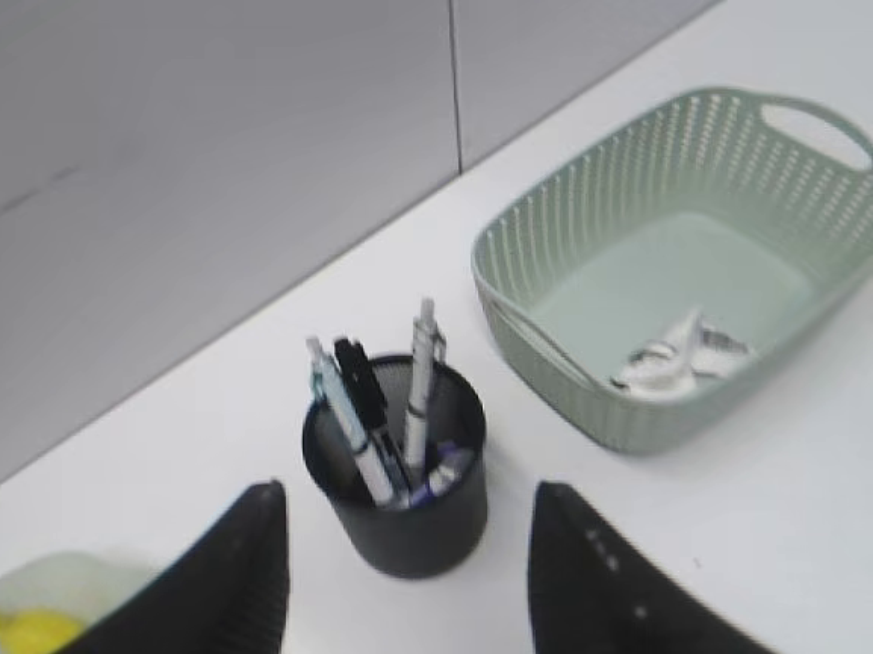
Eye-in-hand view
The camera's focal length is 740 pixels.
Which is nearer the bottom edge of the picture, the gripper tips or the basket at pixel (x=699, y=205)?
The gripper tips are closer to the bottom edge than the basket at pixel (x=699, y=205).
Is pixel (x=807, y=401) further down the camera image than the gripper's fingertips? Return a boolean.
False.
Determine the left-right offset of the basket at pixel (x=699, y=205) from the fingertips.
Close to 0.196 metres right.
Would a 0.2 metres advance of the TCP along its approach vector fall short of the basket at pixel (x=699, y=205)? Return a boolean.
true
